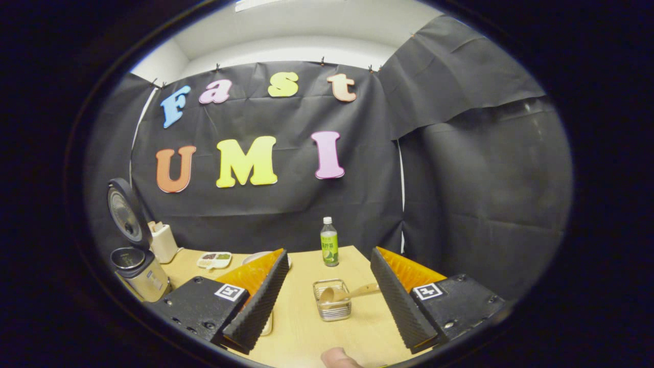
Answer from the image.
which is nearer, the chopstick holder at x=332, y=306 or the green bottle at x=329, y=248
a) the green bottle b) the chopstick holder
b
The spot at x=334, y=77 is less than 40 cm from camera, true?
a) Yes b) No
b
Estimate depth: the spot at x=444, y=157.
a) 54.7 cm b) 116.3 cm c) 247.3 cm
a
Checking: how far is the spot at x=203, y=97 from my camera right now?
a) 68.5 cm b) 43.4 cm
a
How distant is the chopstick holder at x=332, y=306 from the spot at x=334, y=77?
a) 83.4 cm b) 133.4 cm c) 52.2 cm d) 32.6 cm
b
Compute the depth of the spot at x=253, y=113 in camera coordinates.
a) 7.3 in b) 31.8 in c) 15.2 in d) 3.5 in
b
